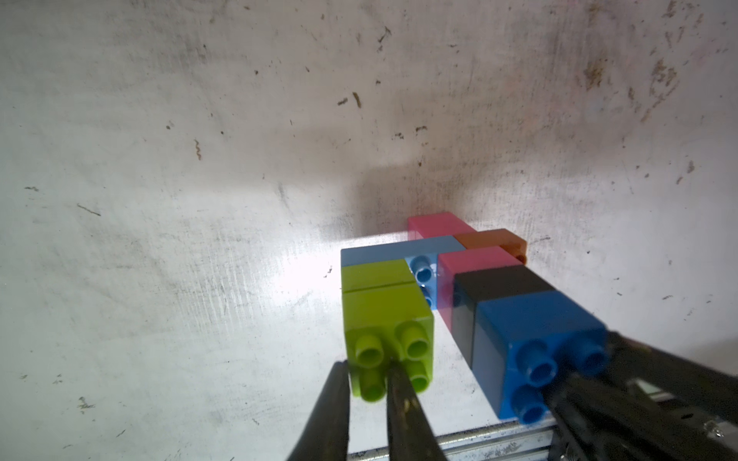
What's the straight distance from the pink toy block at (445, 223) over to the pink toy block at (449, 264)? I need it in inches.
2.0 inches
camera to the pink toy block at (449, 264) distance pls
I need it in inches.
4.6 inches
